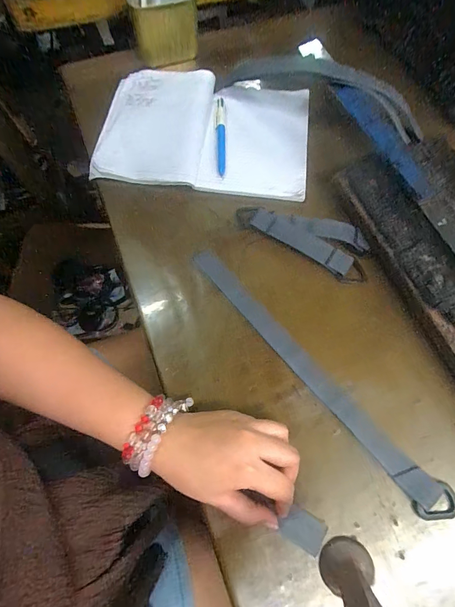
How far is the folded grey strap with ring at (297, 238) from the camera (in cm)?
39.7
